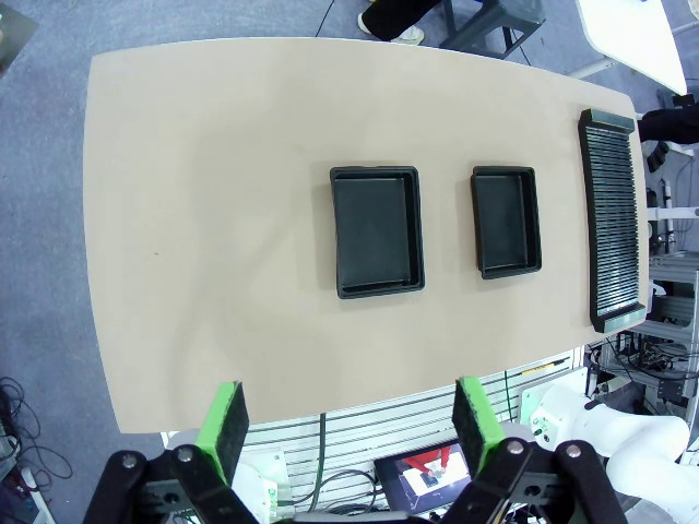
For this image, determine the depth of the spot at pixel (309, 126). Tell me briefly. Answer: 56.2 cm, roughly.
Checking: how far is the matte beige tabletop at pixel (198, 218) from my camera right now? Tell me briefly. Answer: About 52.9 cm from the camera.
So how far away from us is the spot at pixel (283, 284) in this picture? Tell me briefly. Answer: 56.9 cm from the camera.
